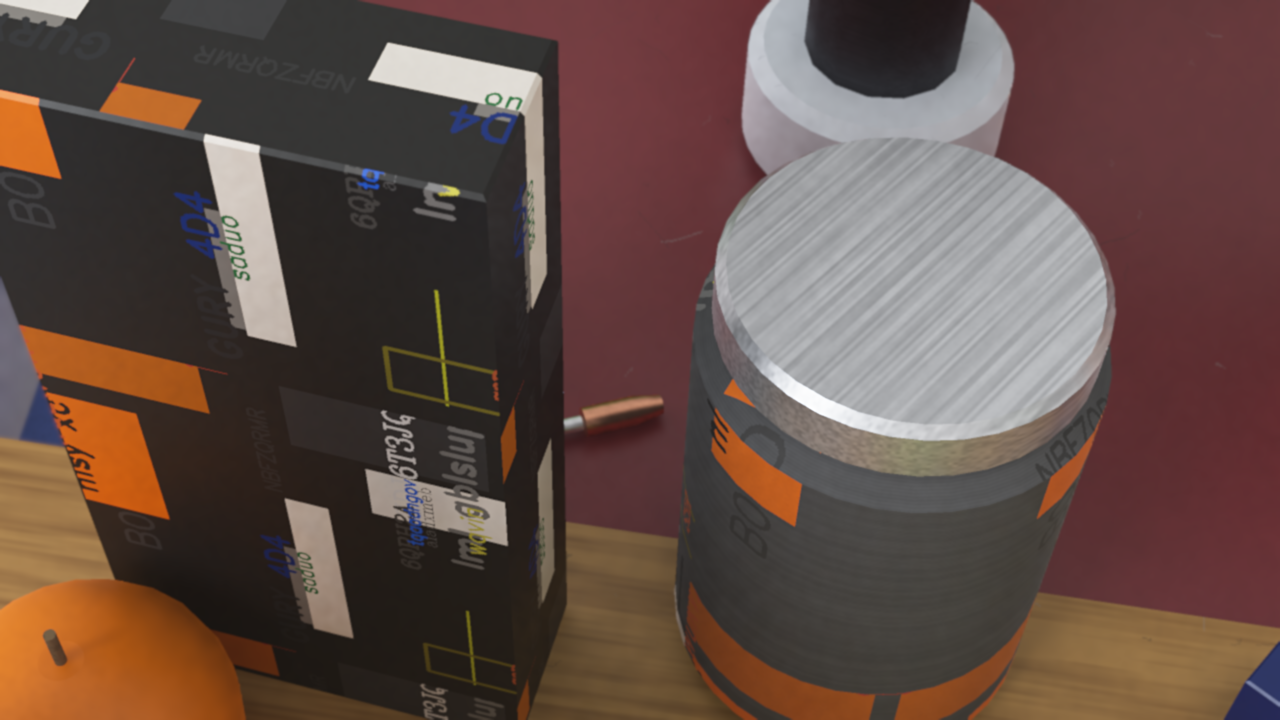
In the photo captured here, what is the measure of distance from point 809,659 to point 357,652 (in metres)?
0.100

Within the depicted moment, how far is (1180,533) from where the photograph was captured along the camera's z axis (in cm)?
46.2

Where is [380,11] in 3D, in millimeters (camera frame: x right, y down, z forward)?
(-43, -58, 306)

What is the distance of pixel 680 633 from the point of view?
44.0 centimetres

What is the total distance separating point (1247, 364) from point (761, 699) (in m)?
0.177

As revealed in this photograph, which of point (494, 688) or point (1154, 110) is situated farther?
point (1154, 110)

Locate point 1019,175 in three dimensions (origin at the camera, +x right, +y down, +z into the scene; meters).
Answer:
(0.075, -0.036, 0.364)

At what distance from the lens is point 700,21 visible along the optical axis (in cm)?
57.6

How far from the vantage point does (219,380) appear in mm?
339

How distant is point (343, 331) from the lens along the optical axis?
1.039ft

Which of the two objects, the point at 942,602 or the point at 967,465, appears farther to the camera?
the point at 942,602

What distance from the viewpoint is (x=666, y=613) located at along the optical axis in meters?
0.444

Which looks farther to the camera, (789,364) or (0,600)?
(0,600)

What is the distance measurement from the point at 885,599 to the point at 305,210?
14.1 cm

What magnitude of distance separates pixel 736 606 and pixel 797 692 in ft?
0.083

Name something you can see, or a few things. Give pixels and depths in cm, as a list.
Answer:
- plug (615, 414): 47.2 cm

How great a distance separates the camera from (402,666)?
40.7cm

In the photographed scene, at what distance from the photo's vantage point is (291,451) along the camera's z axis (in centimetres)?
35.1
